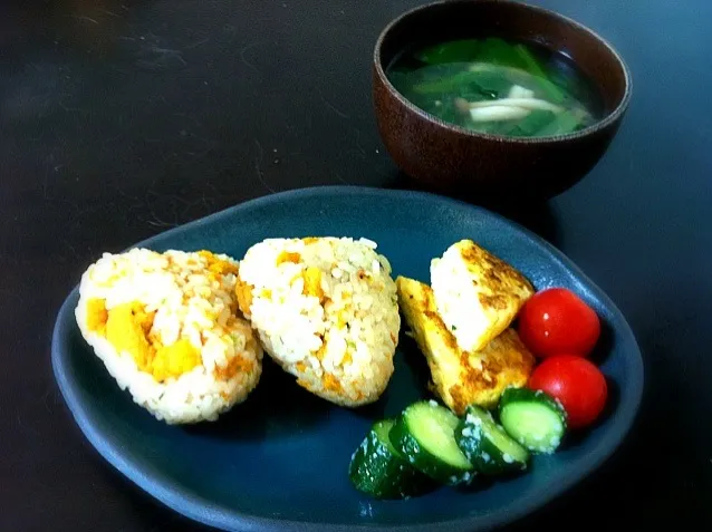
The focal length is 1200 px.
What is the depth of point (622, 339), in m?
0.43
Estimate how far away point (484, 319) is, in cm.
41.7
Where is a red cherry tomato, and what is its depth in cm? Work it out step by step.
Location: (558, 323)
Edge pixels: (519, 315), (599, 332)
Size in pixels = √((599 - 519)² + (332 - 315)²) = 82 px
True size ≈ 2.9 cm
Depth = focal length · true size / size in pixels = 1200 · 2.9 / 82 = 42.4 cm
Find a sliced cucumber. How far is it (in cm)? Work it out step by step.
Location: (432, 443)
Edge pixels: (406, 408), (463, 483)
Size in pixels = √((463 - 406)² + (483 - 408)²) = 94 px
True size ≈ 3.1 cm
Depth = focal length · true size / size in pixels = 1200 · 3.1 / 94 = 39.6 cm
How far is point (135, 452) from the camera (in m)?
0.39
